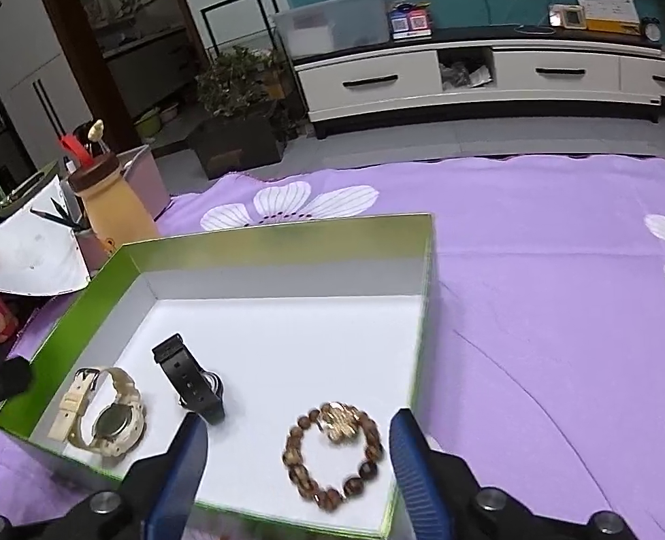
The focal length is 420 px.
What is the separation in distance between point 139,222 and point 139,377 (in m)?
0.20

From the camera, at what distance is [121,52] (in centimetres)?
260.0

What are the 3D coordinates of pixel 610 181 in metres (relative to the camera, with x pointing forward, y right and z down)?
(0.389, 0.312, -0.106)

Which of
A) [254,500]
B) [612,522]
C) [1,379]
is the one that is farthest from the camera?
[254,500]

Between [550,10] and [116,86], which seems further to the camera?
[116,86]

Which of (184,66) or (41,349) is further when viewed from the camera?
(184,66)

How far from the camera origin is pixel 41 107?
2.23 meters

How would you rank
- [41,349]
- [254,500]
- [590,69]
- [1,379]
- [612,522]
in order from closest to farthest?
[612,522]
[1,379]
[254,500]
[41,349]
[590,69]

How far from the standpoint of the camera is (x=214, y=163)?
1839mm

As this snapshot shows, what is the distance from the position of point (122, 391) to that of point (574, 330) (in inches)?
13.21

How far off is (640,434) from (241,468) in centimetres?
24.7

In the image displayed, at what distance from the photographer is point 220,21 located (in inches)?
71.86

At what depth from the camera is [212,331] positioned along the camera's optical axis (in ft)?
1.11

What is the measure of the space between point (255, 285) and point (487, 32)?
177.3 centimetres

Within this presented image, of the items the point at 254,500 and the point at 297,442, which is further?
the point at 297,442

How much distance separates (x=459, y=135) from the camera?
162.1 centimetres

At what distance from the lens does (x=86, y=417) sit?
0.949 ft

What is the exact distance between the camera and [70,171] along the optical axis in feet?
1.51

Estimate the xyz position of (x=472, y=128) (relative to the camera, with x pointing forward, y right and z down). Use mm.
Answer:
(1652, 597, -609)

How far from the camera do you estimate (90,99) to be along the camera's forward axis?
221.8 centimetres

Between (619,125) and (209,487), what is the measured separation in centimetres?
203.8

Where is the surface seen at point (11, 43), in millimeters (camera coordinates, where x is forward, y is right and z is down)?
(1890, -2095, -1625)

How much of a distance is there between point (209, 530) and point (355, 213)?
333mm
